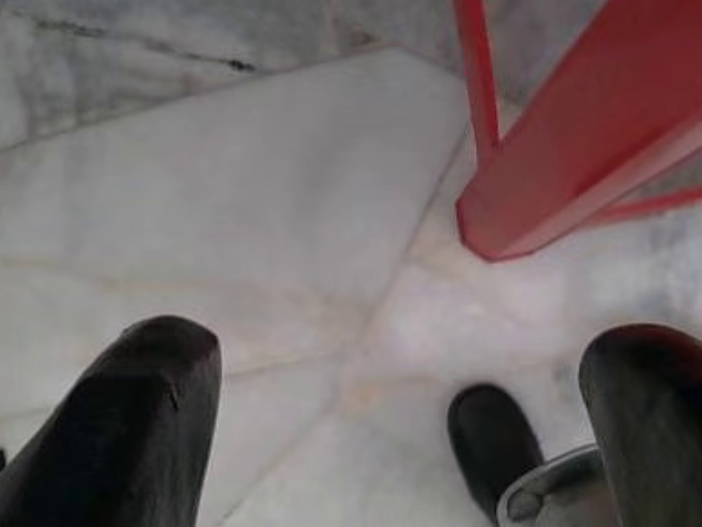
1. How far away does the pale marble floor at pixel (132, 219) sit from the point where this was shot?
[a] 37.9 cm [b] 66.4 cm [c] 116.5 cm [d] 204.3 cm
b
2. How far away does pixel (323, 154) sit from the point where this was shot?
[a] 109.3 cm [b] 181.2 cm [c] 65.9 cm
c
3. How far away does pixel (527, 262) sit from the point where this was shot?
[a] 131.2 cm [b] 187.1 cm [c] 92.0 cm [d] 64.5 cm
d
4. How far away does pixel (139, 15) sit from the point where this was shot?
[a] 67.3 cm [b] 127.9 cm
a
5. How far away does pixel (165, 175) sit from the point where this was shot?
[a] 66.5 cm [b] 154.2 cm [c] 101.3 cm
a
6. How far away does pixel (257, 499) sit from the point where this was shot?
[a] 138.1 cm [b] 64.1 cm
b
